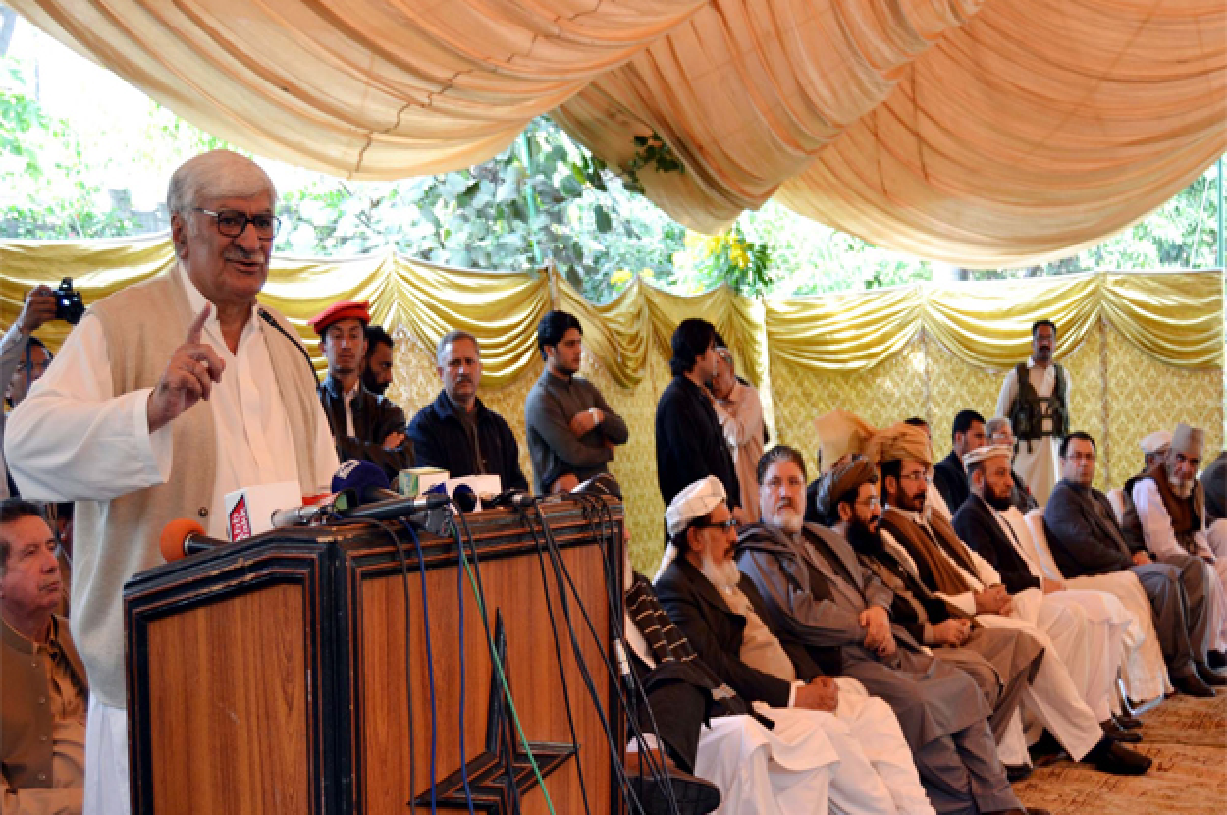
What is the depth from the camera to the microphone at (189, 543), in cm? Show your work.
Opposite edges: (165, 561), (224, 540)
Real span across the line of sight: about 8.2 cm
Apparent span = sqrt((224 - 165)^2 + (561 - 540)^2) = 63 px
Focal length: about 1270 px
Depth = focal length * real span / apparent span = 1270 * 8.2 / 63 = 165.3 cm
